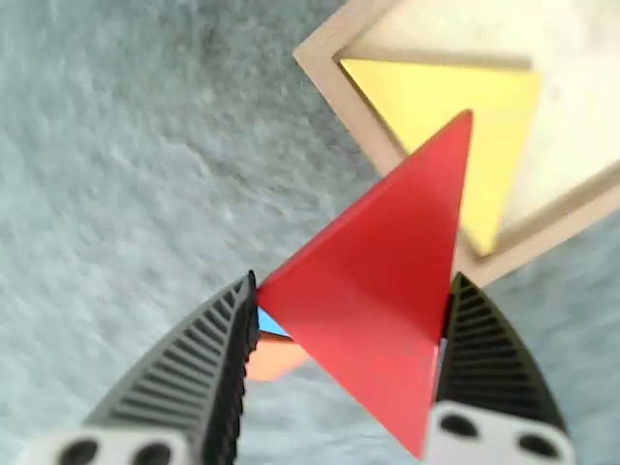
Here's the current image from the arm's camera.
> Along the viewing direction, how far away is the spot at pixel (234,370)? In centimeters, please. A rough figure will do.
around 10 cm
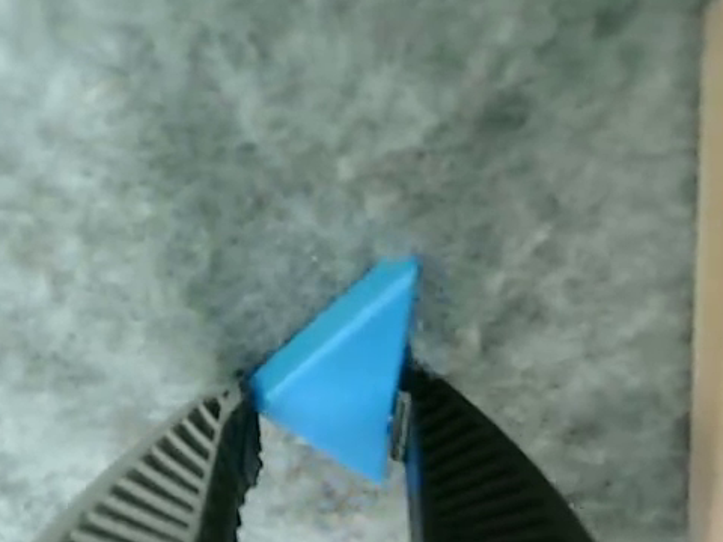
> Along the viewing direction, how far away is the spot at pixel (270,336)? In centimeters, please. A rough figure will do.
around 11 cm
